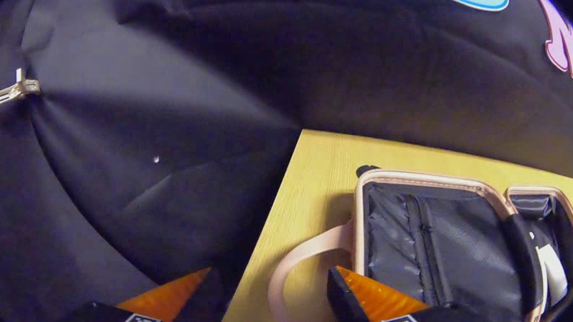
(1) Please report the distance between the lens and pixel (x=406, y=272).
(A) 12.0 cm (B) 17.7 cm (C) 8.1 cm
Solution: B
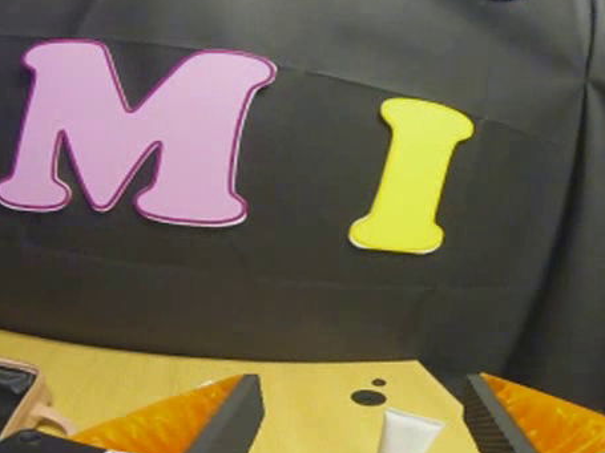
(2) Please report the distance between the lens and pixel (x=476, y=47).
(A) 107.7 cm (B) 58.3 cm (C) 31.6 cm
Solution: B
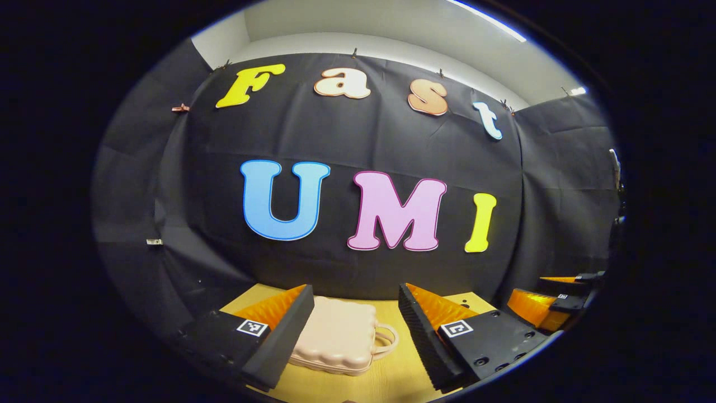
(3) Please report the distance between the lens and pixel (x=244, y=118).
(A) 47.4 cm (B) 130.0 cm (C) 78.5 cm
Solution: A
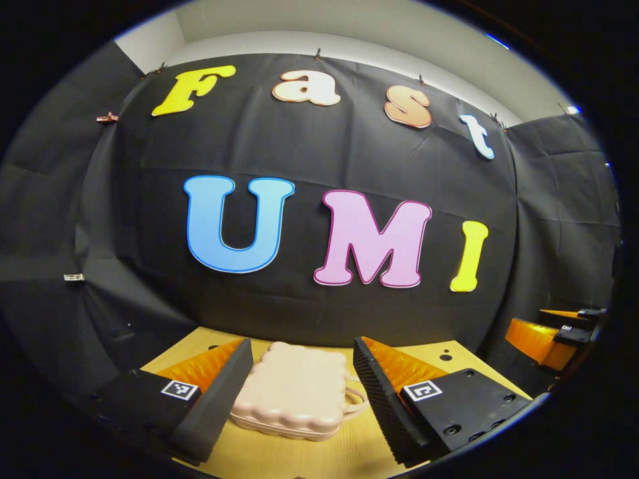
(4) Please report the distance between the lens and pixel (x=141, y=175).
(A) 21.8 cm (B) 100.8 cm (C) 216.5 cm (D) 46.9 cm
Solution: D
